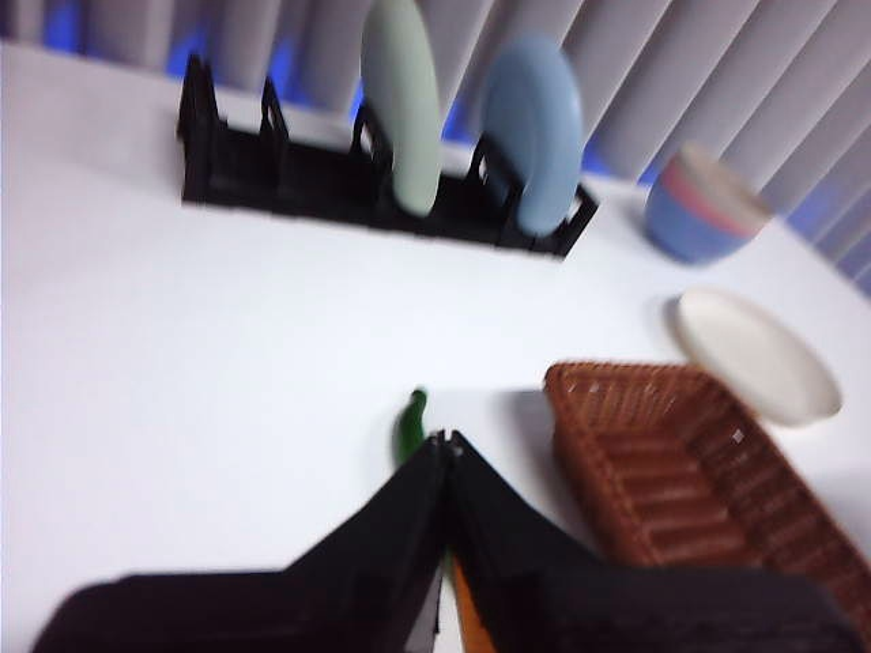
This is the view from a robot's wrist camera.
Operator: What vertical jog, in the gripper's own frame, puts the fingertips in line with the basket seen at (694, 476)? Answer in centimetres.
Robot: Down: 21 centimetres.
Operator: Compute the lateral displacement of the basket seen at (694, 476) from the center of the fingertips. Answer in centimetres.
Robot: Right: 20 centimetres.
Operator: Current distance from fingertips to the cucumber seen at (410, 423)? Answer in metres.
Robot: About 0.29 metres.
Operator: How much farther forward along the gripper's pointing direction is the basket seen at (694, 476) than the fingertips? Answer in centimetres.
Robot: About 30 centimetres.
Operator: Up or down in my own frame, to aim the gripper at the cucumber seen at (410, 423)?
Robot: Down.
